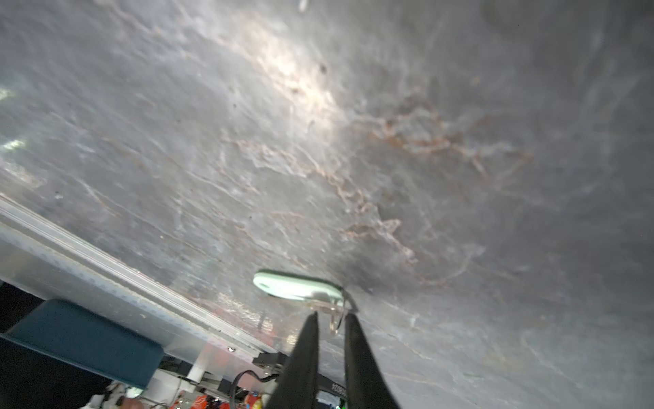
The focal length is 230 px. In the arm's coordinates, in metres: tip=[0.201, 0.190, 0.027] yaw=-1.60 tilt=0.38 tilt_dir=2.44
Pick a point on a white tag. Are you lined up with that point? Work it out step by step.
White tag: pixel (297, 286)
Where the gripper would land: (335, 290)
Offset right in the image: about -0.019 m
Offset up in the image: about -0.006 m
Image right, in the arm's axes = (cos(yaw), sin(yaw)) = (cos(-1.60), sin(-1.60)) = (-0.029, -1.000)
Image up, in the arm's axes = (-sin(yaw), cos(yaw)) = (1.000, -0.029)
Move = offset right * image right + offset up * image up = -0.019 * (-0.029, -1.000) + (-0.006) * (1.000, -0.029) = (-0.005, 0.019) m
Target = tip + move = (0.201, 0.190) + (-0.005, 0.019) = (0.196, 0.209) m
Length of the move = sqrt((-0.005)^2 + 0.019^2) = 0.01965 m
Lined up (within 0.02 m)? 0.01965 < 0.02, so yes
